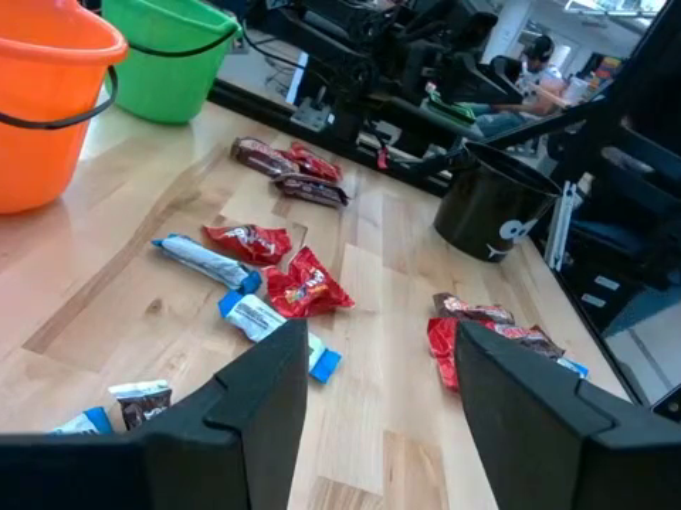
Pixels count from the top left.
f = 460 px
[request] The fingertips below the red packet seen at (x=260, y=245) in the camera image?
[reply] yes
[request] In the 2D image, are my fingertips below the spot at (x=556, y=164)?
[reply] yes
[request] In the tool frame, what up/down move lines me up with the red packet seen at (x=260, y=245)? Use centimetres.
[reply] 7.0 down
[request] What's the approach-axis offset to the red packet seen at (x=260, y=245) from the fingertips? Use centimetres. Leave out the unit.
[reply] 28.5
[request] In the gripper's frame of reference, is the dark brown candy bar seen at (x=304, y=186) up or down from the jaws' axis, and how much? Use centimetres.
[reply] 4.8 down
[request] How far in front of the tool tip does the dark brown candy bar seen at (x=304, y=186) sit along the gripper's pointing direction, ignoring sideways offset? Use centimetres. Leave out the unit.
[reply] 44.0
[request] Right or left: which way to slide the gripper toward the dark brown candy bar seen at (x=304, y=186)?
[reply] left
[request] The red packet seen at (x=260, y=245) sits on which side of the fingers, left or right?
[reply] left
